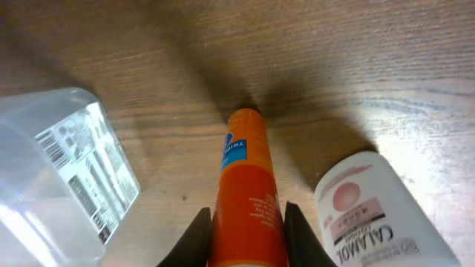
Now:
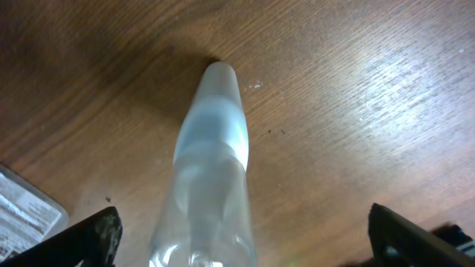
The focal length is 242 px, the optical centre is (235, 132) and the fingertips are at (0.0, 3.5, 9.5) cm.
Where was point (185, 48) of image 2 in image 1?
[356, 126]
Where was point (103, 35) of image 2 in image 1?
[295, 79]
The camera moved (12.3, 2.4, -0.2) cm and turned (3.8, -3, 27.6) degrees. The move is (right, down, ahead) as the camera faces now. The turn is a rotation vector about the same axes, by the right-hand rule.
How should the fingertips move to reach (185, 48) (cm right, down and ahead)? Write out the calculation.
In image 1: (356, 126)
Lens distortion: small
With the camera's turn undone = (356, 126) rotated by (-3.8, 3, -27.6) degrees = (358, 82)
Parallax in x = 358 − 185 = 173 px
Pixels from centre = 358 − 235 = 123 px
Depth = (focal length × move right − pixels from centre × move ahead) ÷ parallax = (242 × 12.3 − 123 × (-0.2)) ÷ 173 = (2976.6 − (-24.6)) ÷ 173 = 3001.2 ÷ 173 = 17.3 cm
Right of the camera = (x − centre x) × depth ÷ focal length = (185 − 235) × 17.3 ÷ 242 = -3.6 cm
Down from the camera = (y − centre y) × depth ÷ focal length = (48 − 132) × 17.3 ÷ 242 = -6.0 cm
From the fingertips = (right, down, depth) − fingertips = (-3.6, -6.0, 17.3) − (0.0, 3.5, 9.5) = (-3.6, -9.5, 7.8) cm
Would closing now pinch that exact spot? no
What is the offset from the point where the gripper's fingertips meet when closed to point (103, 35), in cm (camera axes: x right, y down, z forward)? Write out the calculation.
In image 1: (295, 79)
Lens distortion: small
With the camera's turn undone = (295, 79) rotated by (-3.8, 3, -27.6) degrees = (279, 70)
Parallax in x = 279 − 103 = 176 px
Pixels from centre = 279 − 235 = 44 px
Depth = (focal length × move right − pixels from centre × move ahead) ÷ parallax = (242 × 12.3 − 44 × (-0.2)) ÷ 176 = (2976.6 − (-8.8)) ÷ 176 = 2985.4 ÷ 176 = 17.0 cm
Right of the camera ≈ -9.4 cm
Down from the camera ≈ -6.9 cm
From the fingertips = (right, down, depth) − fingertips = (-9.4, -6.9, 17.0) − (0.0, 3.5, 9.5) = (-9.4, -10.4, 7.5) cm
Would closing now pinch that exact spot? no
